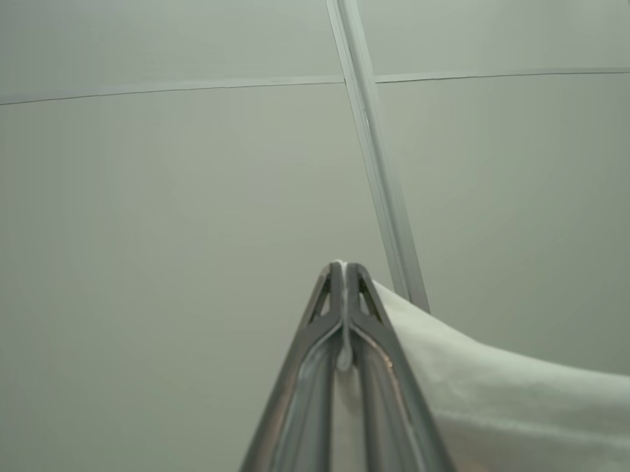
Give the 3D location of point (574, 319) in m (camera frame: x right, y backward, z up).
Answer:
(0.652, -0.723, -0.210)

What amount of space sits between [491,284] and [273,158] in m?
0.564

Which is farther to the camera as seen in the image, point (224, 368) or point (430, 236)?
point (430, 236)

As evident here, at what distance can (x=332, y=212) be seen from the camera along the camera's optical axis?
26.31 inches

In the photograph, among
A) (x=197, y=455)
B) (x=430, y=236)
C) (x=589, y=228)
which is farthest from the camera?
(x=589, y=228)

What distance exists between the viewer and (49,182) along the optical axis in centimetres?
58.3

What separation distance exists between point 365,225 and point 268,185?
215 mm

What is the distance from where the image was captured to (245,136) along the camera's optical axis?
666 millimetres

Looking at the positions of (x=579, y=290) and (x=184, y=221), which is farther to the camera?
(x=579, y=290)

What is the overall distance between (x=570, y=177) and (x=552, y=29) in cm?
44.2

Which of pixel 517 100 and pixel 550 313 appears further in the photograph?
pixel 517 100

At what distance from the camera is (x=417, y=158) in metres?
0.724

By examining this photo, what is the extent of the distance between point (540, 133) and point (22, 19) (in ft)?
3.791

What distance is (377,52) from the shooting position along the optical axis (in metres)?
0.747

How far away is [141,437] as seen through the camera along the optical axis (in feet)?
1.757

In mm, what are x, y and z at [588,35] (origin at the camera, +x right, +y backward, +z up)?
(819, -871, 611)

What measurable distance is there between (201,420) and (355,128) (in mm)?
644

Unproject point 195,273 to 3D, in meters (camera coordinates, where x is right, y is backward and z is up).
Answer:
(-0.212, -0.599, -0.068)

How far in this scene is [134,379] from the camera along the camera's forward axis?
552mm

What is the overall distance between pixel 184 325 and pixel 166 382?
0.322 ft

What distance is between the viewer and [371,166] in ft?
2.301

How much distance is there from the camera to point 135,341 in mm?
562

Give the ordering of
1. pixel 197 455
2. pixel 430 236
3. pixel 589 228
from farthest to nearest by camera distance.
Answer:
1. pixel 589 228
2. pixel 430 236
3. pixel 197 455
